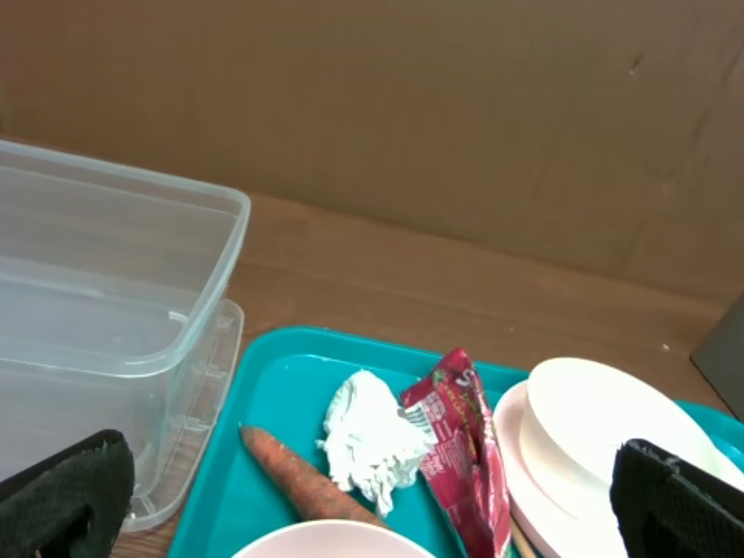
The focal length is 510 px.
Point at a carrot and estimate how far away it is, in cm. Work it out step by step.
Position in the image: (320, 502)
Opposite edges: (293, 502), (317, 472)
Span in pixels = sqrt((317 - 293)**2 + (502 - 472)**2) = 38 px
Physical span ~ 1.9 cm
Depth = focal length * physical span / span in pixels = 510 * 1.9 / 38 = 25.5 cm
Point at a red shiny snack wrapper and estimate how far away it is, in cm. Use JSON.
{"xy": [461, 465], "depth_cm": 29.4}
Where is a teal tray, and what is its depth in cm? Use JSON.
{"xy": [303, 358], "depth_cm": 36.8}
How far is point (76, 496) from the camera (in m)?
0.078
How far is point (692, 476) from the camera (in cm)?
7.5
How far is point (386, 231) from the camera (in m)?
0.601
